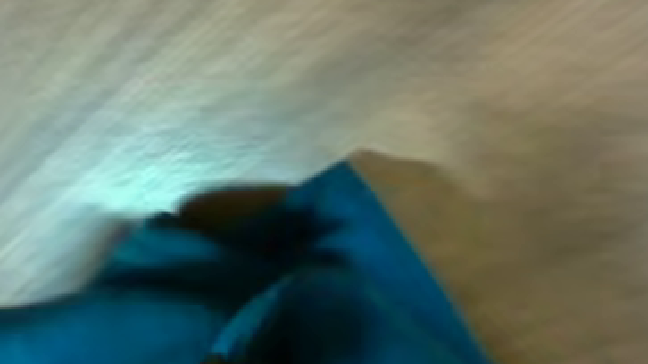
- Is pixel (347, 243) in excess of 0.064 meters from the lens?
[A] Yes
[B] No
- A
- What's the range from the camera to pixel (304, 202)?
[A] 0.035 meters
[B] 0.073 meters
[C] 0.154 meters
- C
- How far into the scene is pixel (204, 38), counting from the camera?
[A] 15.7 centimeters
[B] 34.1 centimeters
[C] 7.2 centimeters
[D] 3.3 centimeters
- A
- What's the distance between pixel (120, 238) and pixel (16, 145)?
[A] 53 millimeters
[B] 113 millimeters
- A
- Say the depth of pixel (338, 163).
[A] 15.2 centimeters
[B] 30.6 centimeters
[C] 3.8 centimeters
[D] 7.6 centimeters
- A
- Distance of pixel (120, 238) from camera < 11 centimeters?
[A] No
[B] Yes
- A
